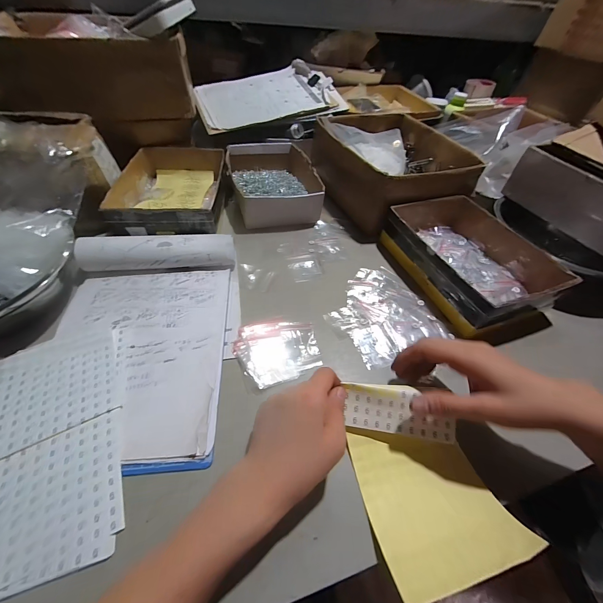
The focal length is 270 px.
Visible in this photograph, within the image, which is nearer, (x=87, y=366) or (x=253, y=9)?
(x=87, y=366)

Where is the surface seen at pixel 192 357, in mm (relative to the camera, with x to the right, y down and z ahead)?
(-136, 70, 339)

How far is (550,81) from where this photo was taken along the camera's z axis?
86.6cm

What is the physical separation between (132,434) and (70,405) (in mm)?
76

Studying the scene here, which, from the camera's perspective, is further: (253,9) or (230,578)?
(253,9)

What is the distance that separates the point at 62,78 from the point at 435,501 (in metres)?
0.84

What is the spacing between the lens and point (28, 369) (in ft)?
1.01

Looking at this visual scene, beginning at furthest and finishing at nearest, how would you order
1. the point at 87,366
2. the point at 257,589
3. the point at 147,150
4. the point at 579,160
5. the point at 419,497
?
the point at 147,150 → the point at 579,160 → the point at 87,366 → the point at 419,497 → the point at 257,589

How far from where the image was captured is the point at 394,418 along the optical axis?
0.29m

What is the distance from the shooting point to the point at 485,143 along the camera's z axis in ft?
2.02

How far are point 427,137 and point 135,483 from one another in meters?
0.82

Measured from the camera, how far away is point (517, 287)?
441mm

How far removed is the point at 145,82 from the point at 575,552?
1278 millimetres

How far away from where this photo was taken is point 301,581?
8.75 inches

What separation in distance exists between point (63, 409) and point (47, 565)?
127mm

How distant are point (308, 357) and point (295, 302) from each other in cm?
10.0

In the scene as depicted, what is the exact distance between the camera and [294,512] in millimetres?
253

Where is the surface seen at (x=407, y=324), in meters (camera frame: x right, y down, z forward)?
(0.156, 0.035, 0.402)

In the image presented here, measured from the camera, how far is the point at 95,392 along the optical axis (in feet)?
0.98

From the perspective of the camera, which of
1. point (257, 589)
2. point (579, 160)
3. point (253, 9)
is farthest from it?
point (253, 9)

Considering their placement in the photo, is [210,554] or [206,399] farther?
[206,399]

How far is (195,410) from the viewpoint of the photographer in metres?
0.30

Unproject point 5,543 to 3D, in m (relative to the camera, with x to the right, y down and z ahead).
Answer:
(-0.241, 0.197, 0.221)
